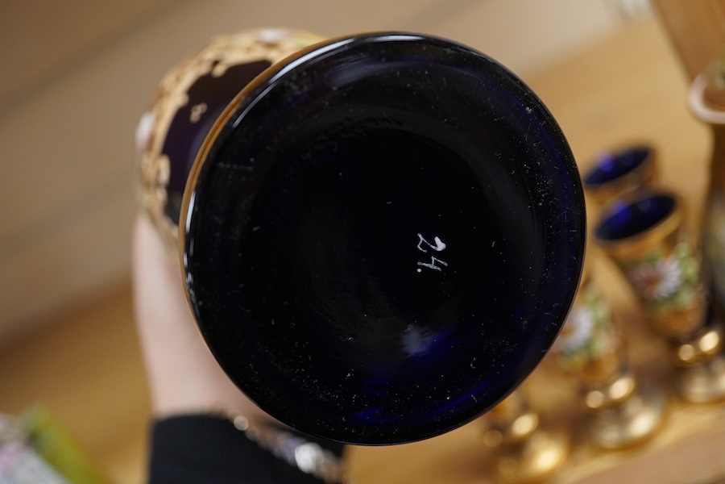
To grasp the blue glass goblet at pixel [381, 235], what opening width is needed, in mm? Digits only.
100

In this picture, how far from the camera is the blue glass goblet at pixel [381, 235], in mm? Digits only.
270

